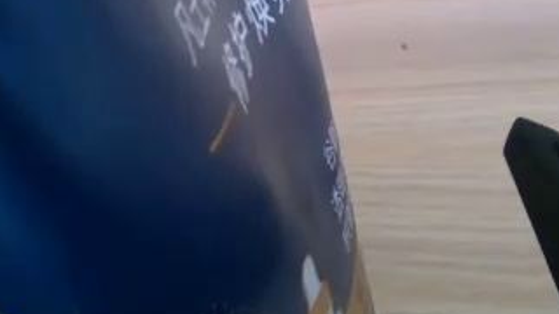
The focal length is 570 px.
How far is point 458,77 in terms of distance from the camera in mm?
271

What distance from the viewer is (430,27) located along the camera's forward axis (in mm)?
307

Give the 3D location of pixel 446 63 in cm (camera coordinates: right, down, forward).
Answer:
(8.0, -4.5, 28.1)

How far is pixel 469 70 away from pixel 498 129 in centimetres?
4.5

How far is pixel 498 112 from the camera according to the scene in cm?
24.8

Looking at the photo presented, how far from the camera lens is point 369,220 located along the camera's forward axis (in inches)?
8.25

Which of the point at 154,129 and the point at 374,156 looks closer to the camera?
the point at 154,129

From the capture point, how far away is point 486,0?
32.1 centimetres

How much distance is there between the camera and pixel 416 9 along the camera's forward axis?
1.060 ft

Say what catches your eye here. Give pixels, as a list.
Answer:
- blue tube [128,112]

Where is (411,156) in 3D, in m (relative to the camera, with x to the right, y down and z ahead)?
(0.053, 0.000, 0.233)

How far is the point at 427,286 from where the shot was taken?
18.5 cm

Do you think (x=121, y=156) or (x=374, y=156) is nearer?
(x=121, y=156)

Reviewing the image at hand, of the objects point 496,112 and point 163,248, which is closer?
point 163,248

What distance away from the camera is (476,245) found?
0.642 ft

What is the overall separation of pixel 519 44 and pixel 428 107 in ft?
0.217

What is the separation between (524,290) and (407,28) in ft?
0.553

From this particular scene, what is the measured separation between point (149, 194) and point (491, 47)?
10.53 inches
